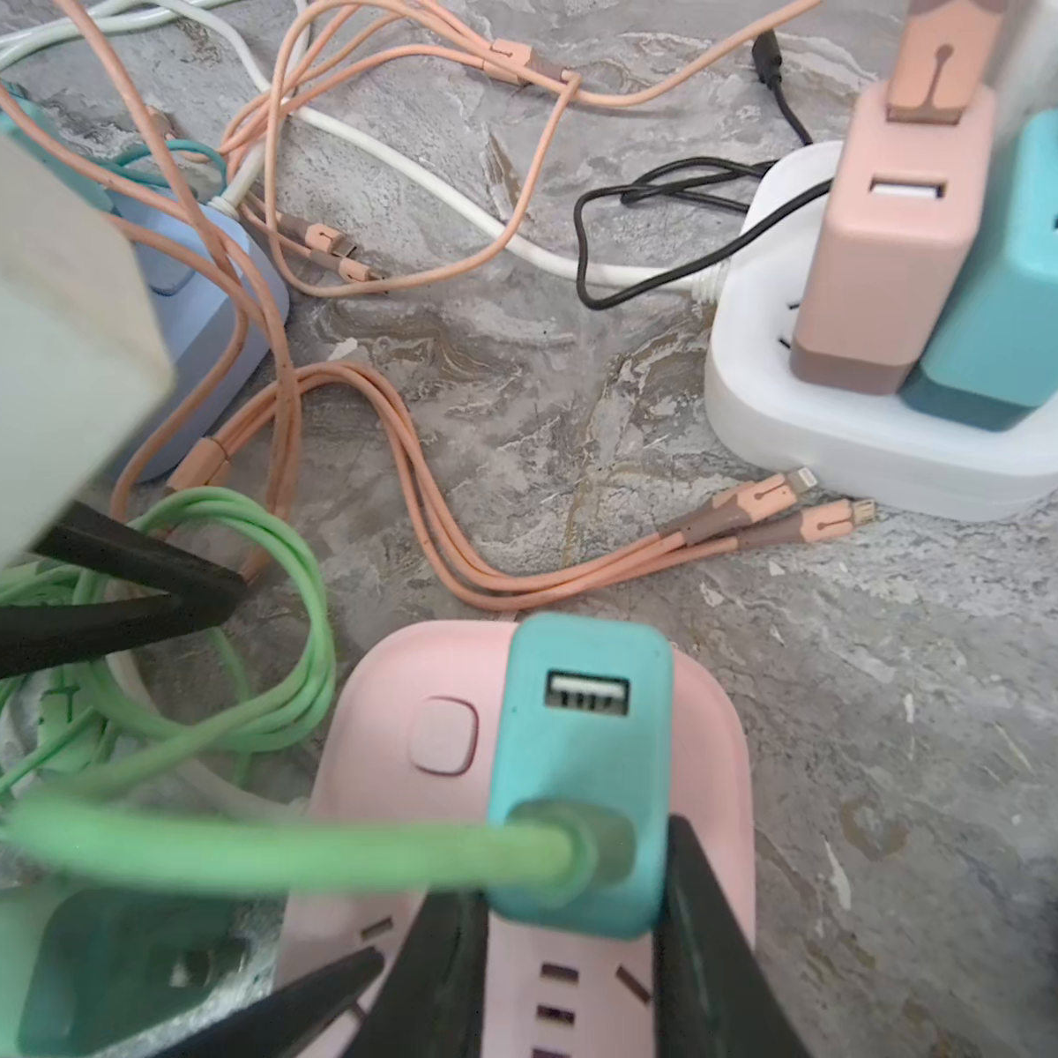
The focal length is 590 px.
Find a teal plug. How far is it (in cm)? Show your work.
Position in the image: (585, 707)
Edges: (493, 769), (669, 782)
Apparent span = sqrt((669 - 493)**2 + (782 - 769)**2) = 176 px
True span ~ 2.5 cm
Depth = focal length * true span / apparent span = 590 * 2.5 / 176 = 8.4 cm
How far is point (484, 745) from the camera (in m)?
0.13
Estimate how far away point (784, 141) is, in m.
0.23
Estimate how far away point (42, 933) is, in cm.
12.2
